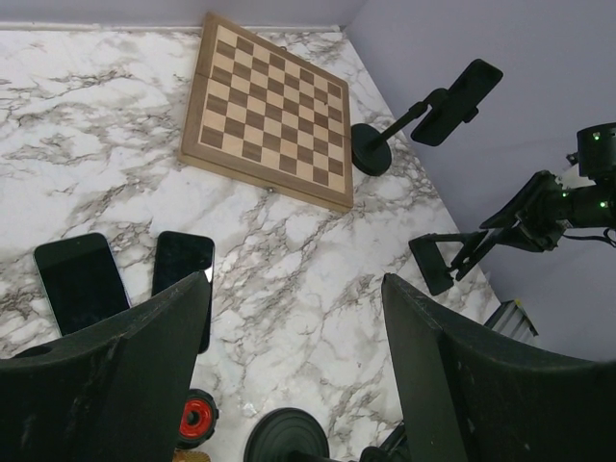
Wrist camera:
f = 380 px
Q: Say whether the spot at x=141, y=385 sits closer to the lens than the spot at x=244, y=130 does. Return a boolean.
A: True
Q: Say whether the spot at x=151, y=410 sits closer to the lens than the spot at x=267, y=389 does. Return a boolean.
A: True
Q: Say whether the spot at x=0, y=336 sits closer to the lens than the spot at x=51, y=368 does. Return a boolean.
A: False
